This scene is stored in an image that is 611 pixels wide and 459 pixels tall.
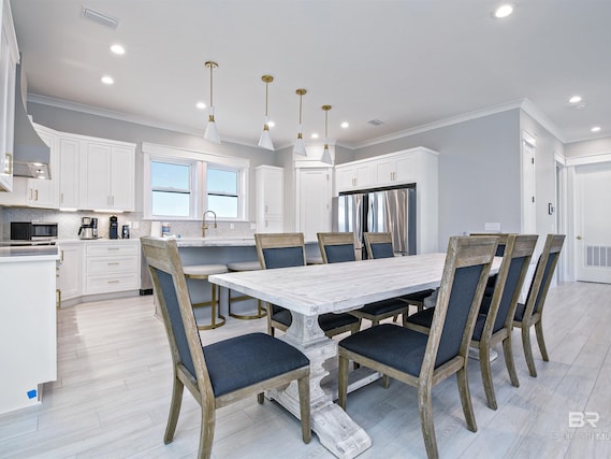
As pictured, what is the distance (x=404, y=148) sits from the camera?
5.45 metres

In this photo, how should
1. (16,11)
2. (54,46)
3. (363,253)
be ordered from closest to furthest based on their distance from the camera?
(16,11), (54,46), (363,253)

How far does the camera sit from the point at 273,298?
1.30 m

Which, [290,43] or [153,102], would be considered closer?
[290,43]

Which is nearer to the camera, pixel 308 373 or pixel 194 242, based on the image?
pixel 308 373

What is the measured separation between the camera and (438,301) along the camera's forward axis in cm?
124

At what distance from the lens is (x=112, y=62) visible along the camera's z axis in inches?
125

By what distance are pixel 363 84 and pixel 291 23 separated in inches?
53.3

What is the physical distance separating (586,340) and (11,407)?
13.7ft

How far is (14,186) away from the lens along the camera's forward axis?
11.9ft

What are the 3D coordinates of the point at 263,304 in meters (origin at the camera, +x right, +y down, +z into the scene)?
(-0.49, 0.87, 3.65)

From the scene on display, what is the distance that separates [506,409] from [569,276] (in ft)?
18.1

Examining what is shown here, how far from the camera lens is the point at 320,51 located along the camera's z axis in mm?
2996

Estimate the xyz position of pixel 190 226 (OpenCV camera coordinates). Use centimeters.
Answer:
(-197, -5, 535)

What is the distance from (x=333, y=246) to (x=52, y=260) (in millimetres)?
2008

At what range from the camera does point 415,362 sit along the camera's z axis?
1331 millimetres

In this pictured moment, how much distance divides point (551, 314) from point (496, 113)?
2.60m

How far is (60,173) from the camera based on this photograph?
157 inches

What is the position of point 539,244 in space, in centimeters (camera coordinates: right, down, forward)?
(321, 21, 445)

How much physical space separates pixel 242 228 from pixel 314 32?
388cm

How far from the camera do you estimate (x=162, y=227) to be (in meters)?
4.90

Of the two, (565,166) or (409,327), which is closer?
(409,327)

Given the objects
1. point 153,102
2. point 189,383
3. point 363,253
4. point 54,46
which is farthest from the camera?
point 363,253
